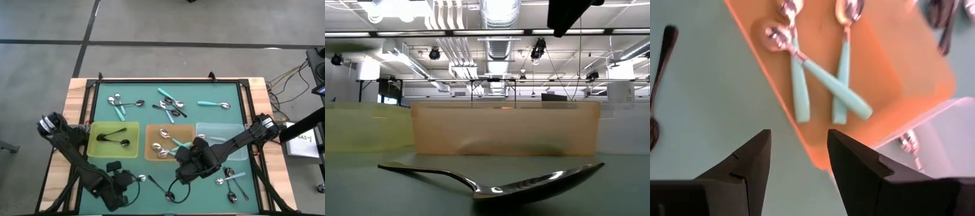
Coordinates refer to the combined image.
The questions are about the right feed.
**Question:** How far in front of the tool tip does the black spoon near (650, 107) sit along the tool axis, ignoring sideways offset (mm)?
**Answer:** Around 132 mm to go.

**Question:** Give the lateral move that would center the gripper on the black spoon near (650, 107). Measure in mm.
**Answer:** Roughly 181 mm left.

